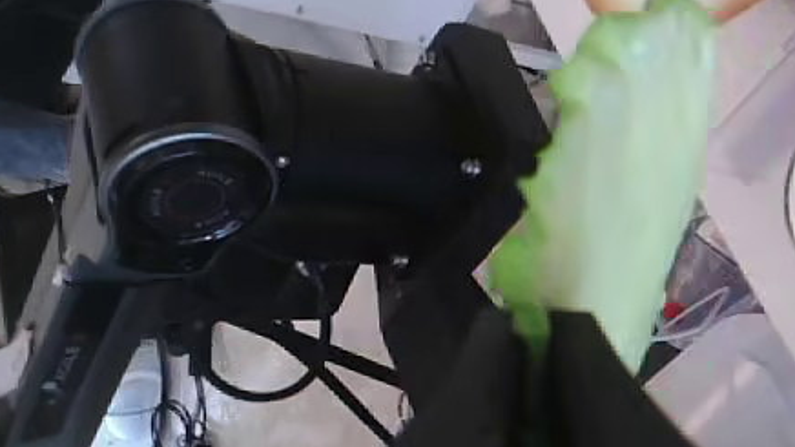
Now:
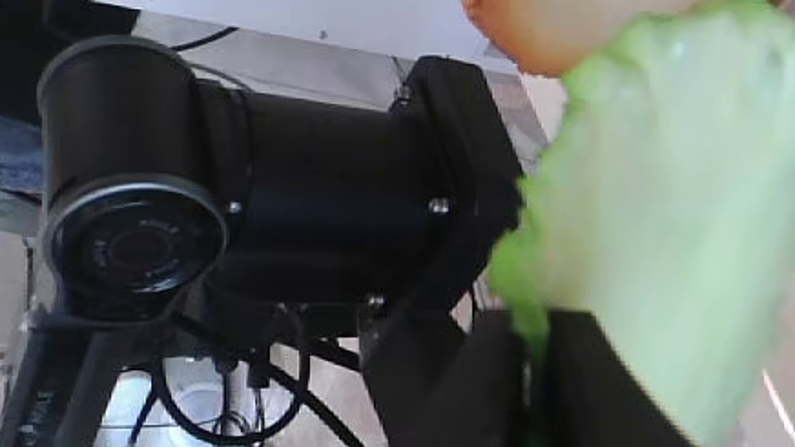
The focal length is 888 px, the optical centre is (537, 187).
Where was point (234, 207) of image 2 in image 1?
[282, 161]
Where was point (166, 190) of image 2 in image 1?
[223, 141]
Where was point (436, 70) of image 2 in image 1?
[461, 36]
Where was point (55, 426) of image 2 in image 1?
[77, 384]
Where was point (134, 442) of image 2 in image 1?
hidden
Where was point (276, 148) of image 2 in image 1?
[319, 105]
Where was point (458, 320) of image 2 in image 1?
[479, 280]
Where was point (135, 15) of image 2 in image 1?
out of view
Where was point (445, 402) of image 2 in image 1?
on the gripper
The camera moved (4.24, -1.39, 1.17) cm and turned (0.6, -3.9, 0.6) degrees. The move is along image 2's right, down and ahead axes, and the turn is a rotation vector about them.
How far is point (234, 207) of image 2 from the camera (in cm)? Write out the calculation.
Same point in image 1: (282, 161)
Lens distortion: small
Without the rotation = (282, 161) rotated by (-0.6, 3.9, -0.6) degrees = (346, 173)
Parallax in x = 346 − 234 = 112 px
Pixels from centre = 346 − 537 = -191 px
Depth = (focal length × move right − pixels from centre × move ahead) / parallax = (888 × 4.24 − (-191) × 1.17) / 112 = (3765.12 − (-223.47)) / 112 = 3988.59 / 112 = 35.6 cm
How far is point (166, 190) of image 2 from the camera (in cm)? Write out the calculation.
Same point in image 1: (223, 141)
Lens distortion: small
Without the rotation = (223, 141) rotated by (-0.6, 3.9, -0.6) degrees = (289, 154)
Parallax in x = 289 − 166 = 123 px
Pixels from centre = 289 − 537 = -248 px
Depth = (focal length × move right − pixels from centre × move ahead) / parallax = (888 × 4.24 − (-248) × 1.17) / 123 = (3765.12 − (-290.16)) / 123 = 4055.28 / 123 = 33.0 cm
